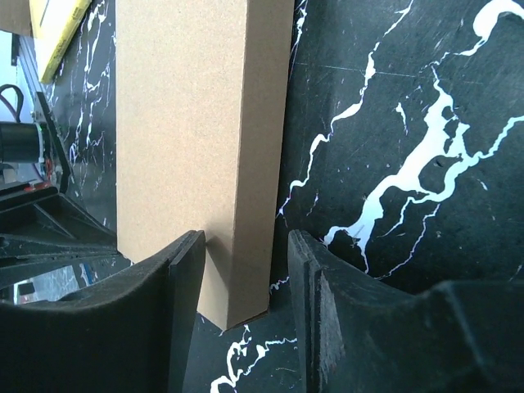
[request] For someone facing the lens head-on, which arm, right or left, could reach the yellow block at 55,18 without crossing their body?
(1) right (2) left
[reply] 1
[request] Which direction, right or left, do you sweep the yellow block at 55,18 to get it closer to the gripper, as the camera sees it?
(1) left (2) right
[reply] 2
